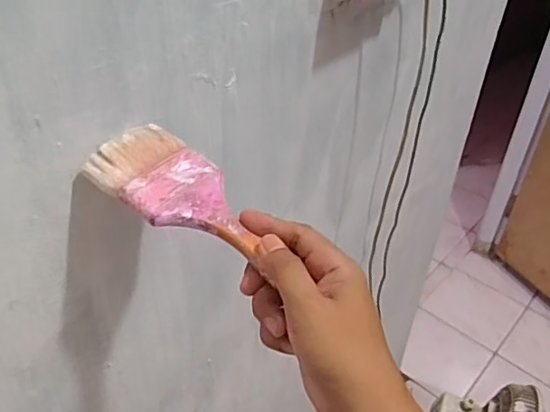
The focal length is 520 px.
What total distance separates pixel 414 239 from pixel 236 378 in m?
0.64

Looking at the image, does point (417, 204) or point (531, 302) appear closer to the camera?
point (417, 204)

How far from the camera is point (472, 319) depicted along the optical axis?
6.876ft

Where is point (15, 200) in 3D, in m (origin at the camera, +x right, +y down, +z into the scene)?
(-0.184, -0.004, 0.368)

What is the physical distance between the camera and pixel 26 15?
1.041 ft

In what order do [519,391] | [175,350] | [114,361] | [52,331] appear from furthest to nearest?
[519,391], [175,350], [114,361], [52,331]

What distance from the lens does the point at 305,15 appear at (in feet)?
1.74

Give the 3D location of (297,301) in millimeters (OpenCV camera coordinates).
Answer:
(13, 57, 317)

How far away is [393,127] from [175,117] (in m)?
0.47

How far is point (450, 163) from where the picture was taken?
1.14m

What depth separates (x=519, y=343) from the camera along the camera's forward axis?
1.98 meters

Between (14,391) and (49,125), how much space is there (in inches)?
9.53

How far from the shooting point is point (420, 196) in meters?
1.15

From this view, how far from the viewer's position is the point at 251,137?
21.73 inches

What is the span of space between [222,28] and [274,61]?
90mm

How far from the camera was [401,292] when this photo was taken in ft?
4.39

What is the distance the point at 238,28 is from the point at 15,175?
22.8 cm

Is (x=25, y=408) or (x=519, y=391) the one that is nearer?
(x=25, y=408)

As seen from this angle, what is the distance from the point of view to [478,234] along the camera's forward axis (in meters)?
2.35

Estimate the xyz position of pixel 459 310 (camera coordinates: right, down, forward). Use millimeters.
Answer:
(739, 417, 2131)

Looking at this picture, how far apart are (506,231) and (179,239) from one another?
1.98 m

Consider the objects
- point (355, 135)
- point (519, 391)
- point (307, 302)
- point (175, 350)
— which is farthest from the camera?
point (519, 391)
